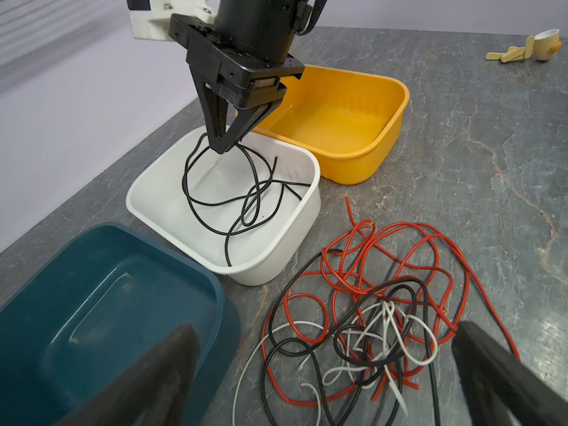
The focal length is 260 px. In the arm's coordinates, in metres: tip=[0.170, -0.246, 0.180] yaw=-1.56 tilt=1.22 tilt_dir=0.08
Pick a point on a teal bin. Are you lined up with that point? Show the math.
Teal bin: at (116, 290)
Where the gripper would land, going straight down: (360, 401)
Error right in the image ≈ -0.291 m
Error up in the image ≈ 0.112 m
Image right, in the arm's axes = (cos(yaw), sin(yaw)) = (cos(-1.56), sin(-1.56)) = (0.011, -1.000)
Image up, in the arm's axes = (-sin(yaw), cos(yaw)) = (1.000, 0.011)
Move = error right · image right + error up · image up = -0.291 · (0.011, -1.000) + 0.112 · (1.000, 0.011) = (0.109, 0.292) m
New position = tip + move = (0.170, -0.246) + (0.109, 0.292) = (0.279, 0.046) m
Length of the move = √(0.109² + 0.292²) = 0.312 m
Lined up (within 0.02 m)? 0.312 ≥ 0.02, so no
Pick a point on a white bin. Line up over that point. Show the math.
White bin: at (219, 178)
Where the gripper would land, going straight down: (360, 401)
Error right in the image ≈ -0.190 m
Error up in the image ≈ 0.270 m
Image right, in the arm's axes = (cos(yaw), sin(yaw)) = (cos(-1.56), sin(-1.56)) = (0.011, -1.000)
Image up, in the arm's axes = (-sin(yaw), cos(yaw)) = (1.000, 0.011)
Move = error right · image right + error up · image up = -0.190 · (0.011, -1.000) + 0.270 · (1.000, 0.011) = (0.268, 0.193) m
New position = tip + move = (0.170, -0.246) + (0.268, 0.193) = (0.438, -0.053) m
Length of the move = √(0.268² + 0.193²) = 0.330 m
Already lined up (within 0.02 m)? 0.330 ≥ 0.02, so no
